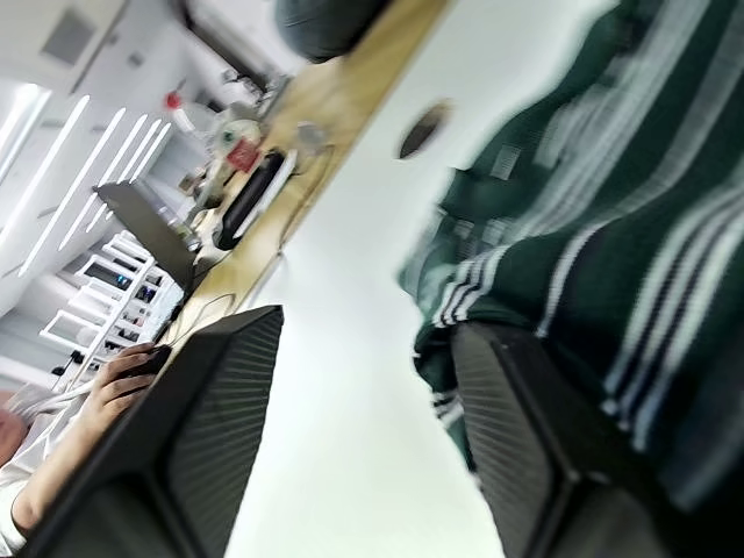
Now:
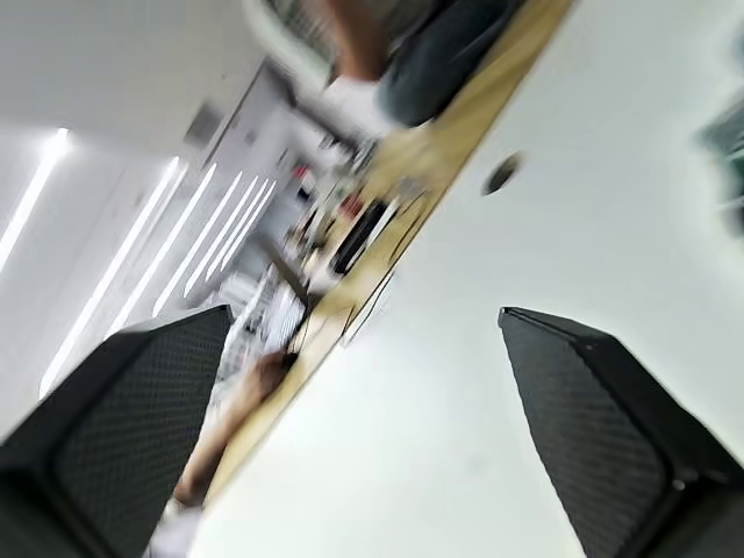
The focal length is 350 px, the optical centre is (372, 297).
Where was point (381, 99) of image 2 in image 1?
[280, 24]
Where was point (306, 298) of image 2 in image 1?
[190, 270]
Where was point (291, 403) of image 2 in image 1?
hidden
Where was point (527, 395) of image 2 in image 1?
on the gripper
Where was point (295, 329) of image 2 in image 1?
[176, 310]
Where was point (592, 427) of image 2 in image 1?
on the gripper
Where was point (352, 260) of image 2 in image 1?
[243, 228]
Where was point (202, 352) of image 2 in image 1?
on the gripper
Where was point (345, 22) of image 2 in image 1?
out of view
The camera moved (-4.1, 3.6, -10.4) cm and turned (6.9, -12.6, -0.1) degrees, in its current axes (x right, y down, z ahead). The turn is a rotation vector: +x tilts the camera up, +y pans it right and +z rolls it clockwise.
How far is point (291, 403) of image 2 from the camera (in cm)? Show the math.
Match in image 1: hidden, so can't triangulate
Depth ~ 54.0 cm
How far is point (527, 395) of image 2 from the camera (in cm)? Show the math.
Match in image 1: it moves with the camera, so can't triangulate
Depth ~ 9.5 cm
